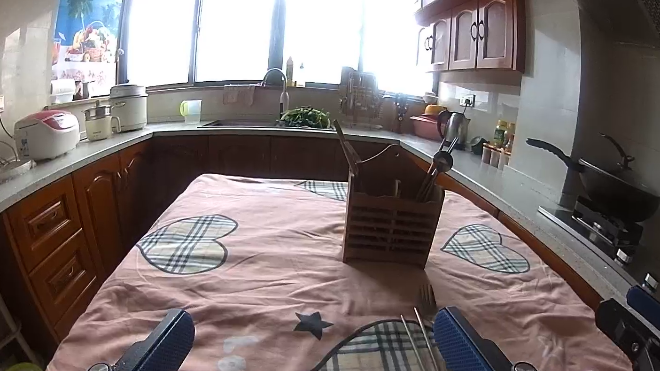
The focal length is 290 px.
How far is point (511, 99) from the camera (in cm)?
120.1
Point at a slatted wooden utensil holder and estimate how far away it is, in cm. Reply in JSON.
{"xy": [387, 226], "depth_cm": 43.2}
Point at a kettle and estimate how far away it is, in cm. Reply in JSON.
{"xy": [452, 124], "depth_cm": 152.8}
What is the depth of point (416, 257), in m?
0.453
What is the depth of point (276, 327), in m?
0.315
